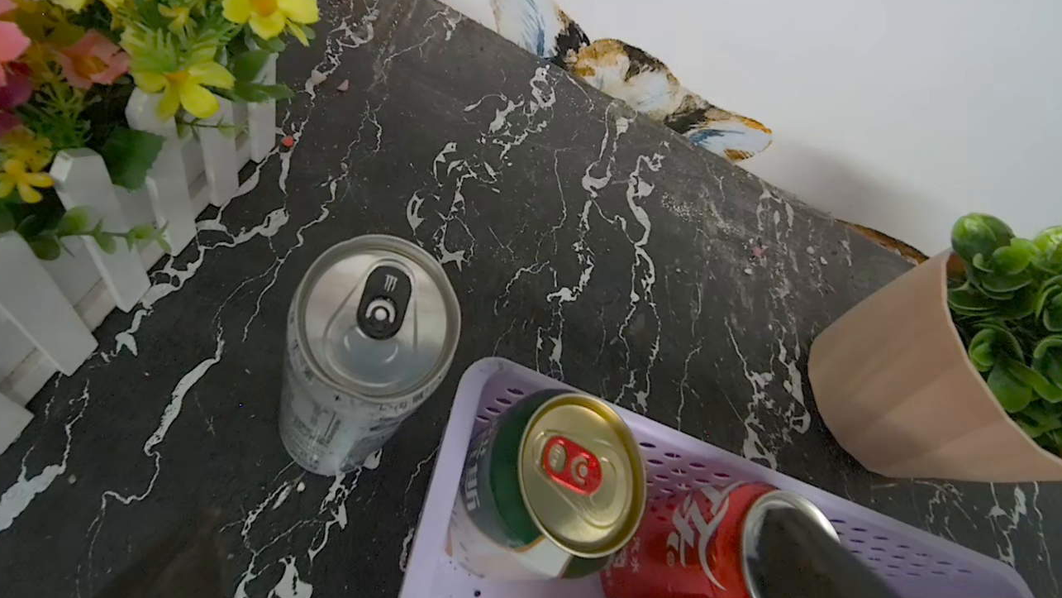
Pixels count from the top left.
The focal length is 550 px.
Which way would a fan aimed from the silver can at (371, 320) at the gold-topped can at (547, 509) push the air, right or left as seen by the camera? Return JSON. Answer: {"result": "right"}
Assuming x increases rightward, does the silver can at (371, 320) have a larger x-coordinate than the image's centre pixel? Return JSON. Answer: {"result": "no"}
